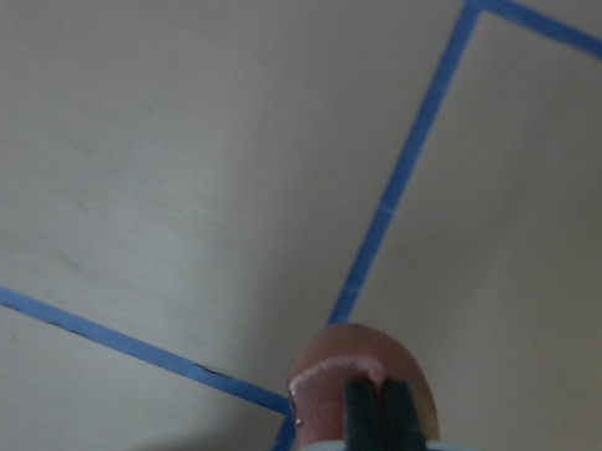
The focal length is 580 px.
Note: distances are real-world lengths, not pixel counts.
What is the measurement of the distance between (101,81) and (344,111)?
0.127 meters

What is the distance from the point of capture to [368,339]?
17.5cm

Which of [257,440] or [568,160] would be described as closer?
[568,160]

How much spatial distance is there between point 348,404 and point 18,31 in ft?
0.870

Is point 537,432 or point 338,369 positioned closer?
point 338,369

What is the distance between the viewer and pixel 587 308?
0.308 meters

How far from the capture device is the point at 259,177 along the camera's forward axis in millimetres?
307

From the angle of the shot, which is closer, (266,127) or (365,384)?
(365,384)

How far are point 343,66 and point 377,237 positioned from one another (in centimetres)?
9.2

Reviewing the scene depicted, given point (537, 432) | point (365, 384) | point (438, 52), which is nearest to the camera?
point (365, 384)

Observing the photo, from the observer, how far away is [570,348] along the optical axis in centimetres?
31.1

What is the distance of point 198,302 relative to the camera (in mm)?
319

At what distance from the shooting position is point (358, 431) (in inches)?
5.16

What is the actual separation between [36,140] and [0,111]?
24 millimetres

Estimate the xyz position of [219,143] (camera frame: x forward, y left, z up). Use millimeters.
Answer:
(305, 43, 43)

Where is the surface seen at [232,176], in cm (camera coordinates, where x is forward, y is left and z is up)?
(30.8, 3.6, 2.6)

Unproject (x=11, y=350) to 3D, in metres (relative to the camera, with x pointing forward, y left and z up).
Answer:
(0.328, 0.159, -0.069)

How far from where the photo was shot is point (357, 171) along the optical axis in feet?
0.996

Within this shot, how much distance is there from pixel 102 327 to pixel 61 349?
1.05 inches

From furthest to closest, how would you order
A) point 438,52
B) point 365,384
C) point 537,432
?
1. point 537,432
2. point 438,52
3. point 365,384

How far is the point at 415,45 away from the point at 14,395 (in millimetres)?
290

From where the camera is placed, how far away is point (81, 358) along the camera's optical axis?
0.327m

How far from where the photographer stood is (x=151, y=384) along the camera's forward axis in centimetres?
32.7
